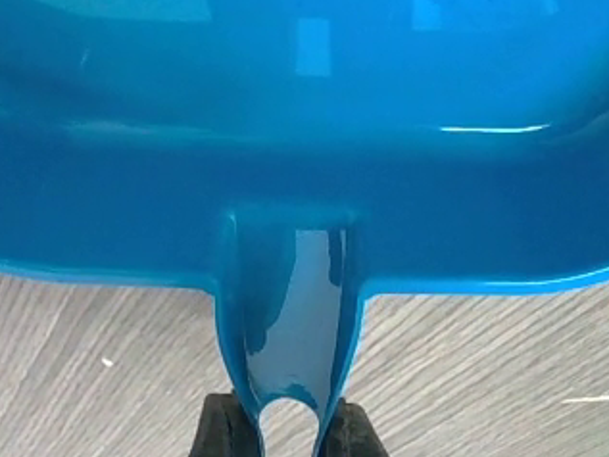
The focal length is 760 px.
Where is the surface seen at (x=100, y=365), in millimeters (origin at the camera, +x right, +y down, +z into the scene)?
(-47, 31, 171)

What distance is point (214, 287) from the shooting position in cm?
10.5

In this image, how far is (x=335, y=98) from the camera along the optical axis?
114mm

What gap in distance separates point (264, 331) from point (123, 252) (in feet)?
0.092

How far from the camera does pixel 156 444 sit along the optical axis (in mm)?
202

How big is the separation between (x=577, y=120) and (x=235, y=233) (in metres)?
0.053

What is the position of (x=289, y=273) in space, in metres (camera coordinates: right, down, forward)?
(-0.002, 0.007, 0.115)

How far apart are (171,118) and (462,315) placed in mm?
75

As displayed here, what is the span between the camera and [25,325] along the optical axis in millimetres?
158

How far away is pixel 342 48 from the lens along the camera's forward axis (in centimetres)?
10.9

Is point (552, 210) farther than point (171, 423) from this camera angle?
No

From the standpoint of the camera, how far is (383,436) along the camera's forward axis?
0.202 m

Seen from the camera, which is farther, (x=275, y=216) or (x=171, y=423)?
(x=171, y=423)

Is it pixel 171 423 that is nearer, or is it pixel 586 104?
pixel 586 104

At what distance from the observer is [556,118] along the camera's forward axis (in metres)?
0.114

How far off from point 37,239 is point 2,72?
26 millimetres

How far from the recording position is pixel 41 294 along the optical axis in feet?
0.491

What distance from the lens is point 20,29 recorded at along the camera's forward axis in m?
0.107

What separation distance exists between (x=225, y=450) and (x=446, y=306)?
6.5 centimetres

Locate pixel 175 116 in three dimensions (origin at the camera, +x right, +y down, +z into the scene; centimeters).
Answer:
(-1.9, -1.7, 11.6)
